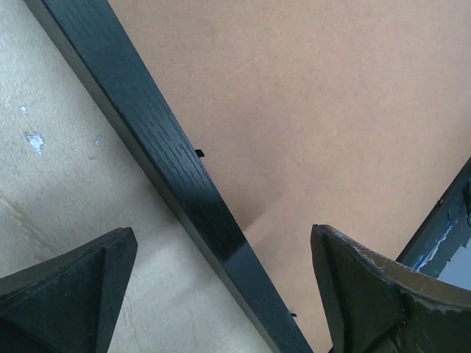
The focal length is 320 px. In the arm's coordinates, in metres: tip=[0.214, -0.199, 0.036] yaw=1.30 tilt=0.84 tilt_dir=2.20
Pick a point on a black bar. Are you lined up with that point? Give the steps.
Black bar: pixel (79, 22)
Going straight down, the gripper lands at: (220, 231)
Gap right in the image ~ -0.053 m
Gap up in the image ~ 0.084 m
Image right, in the arm's axes = (cos(yaw), sin(yaw)) = (cos(1.30), sin(1.30)) = (0.267, 0.964)
Image up, in the arm's axes = (-sin(yaw), cos(yaw)) = (-0.964, 0.267)
Move = gap right * image right + gap up * image up = -0.053 * (0.267, 0.964) + 0.084 * (-0.964, 0.267) = (-0.095, -0.029) m
Goal = tip + move = (0.214, -0.199) + (-0.095, -0.029) = (0.119, -0.228) m
Length of the move = sqrt((-0.095)**2 + (-0.029)**2) = 0.099 m
Lined up (within 0.02 m)? 0.099 >= 0.02, so no
